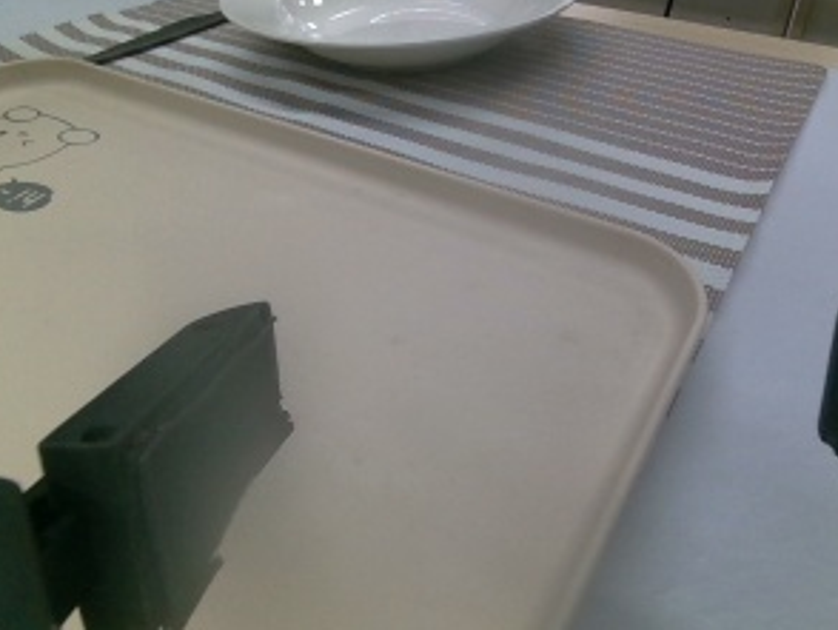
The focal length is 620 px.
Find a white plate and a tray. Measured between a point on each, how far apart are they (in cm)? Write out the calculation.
White plate: at (386, 7), depth ≈ 41.5 cm
Tray: at (112, 209), depth ≈ 24.6 cm
Difference in the image plane ≈ 17.7 cm
Depth difference = 41.5 - 24.6 = 16.9 cm
Distance = √(difference in the image plane² + depth difference²) = √(17.7² + 16.9²) = 24.5 cm
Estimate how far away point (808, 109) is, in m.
0.309
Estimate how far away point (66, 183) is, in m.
0.260
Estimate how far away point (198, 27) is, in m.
0.403
